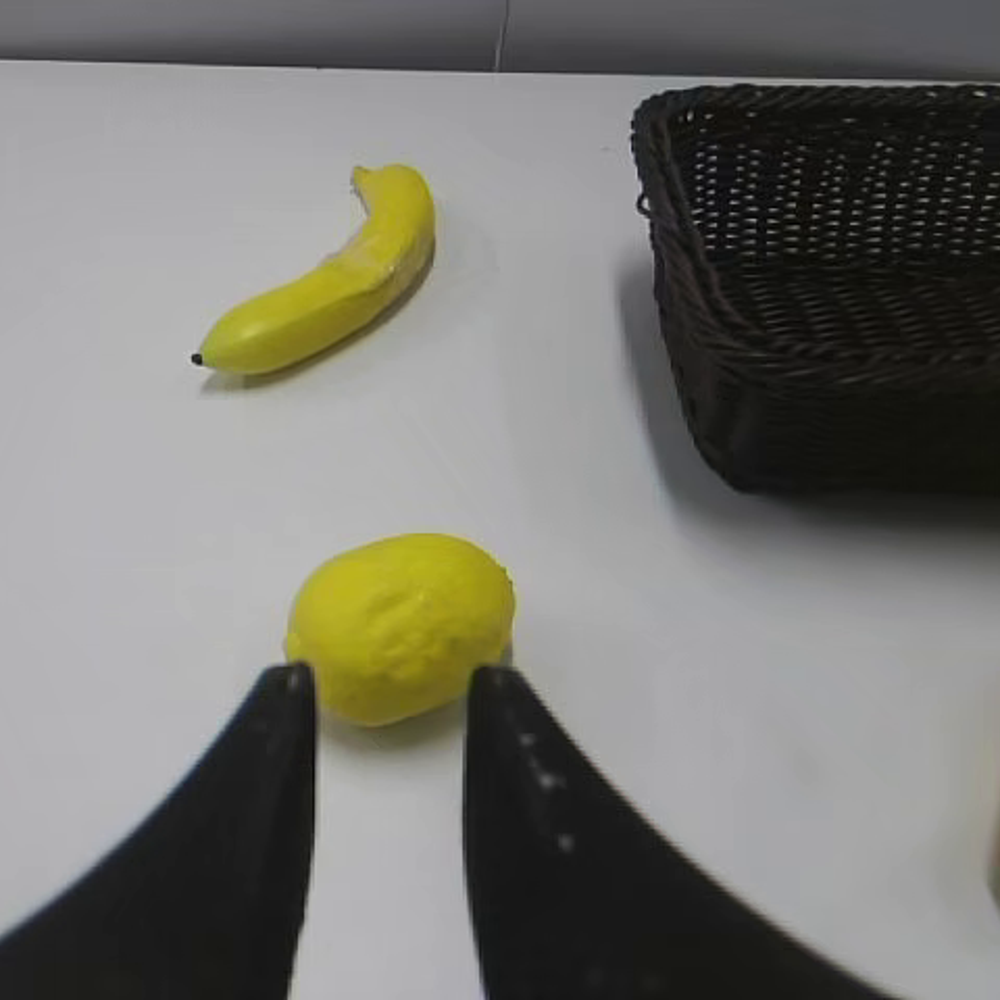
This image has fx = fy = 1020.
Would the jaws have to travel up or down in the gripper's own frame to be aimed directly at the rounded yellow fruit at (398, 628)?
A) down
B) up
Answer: A)
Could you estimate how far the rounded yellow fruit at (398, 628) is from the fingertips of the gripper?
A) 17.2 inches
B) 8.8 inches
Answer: B)
